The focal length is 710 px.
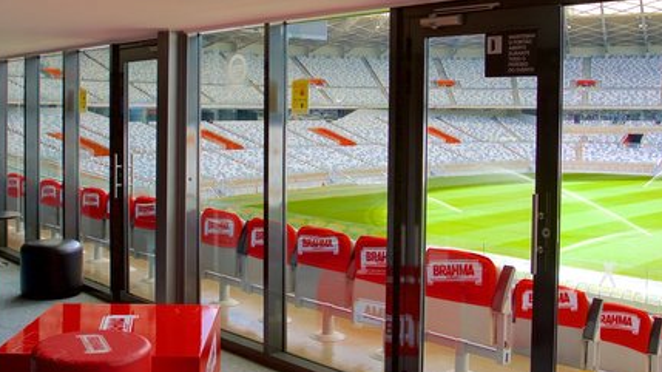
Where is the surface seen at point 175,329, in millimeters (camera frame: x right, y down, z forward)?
(-954, 865, 4371)

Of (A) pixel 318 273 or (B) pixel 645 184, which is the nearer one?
(A) pixel 318 273

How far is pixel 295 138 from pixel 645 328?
2.85 meters

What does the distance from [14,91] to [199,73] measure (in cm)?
507

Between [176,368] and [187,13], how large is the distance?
7.72 ft

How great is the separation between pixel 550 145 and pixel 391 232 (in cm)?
117

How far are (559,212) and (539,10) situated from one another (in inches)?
40.9

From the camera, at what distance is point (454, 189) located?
22.6 meters

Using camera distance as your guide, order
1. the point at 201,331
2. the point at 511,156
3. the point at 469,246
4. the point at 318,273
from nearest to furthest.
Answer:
the point at 201,331
the point at 318,273
the point at 469,246
the point at 511,156

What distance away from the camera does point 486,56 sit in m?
3.82

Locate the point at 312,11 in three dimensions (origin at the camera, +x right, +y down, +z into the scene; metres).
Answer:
(-0.13, -1.17, 4.70)

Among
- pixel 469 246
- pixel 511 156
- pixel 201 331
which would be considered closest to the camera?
pixel 201 331

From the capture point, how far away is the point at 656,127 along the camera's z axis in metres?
22.8

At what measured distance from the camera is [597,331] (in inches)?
211

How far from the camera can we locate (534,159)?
3696 millimetres

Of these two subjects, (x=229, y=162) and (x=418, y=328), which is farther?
(x=229, y=162)

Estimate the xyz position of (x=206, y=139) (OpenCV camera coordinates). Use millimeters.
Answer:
(-1090, -411, 6148)

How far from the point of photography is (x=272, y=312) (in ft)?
17.6

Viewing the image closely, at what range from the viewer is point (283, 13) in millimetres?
4793

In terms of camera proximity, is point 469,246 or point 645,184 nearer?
point 469,246

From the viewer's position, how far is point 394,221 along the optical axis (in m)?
4.38

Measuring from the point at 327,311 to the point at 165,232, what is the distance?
1514 millimetres

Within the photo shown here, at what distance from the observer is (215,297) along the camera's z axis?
646 cm
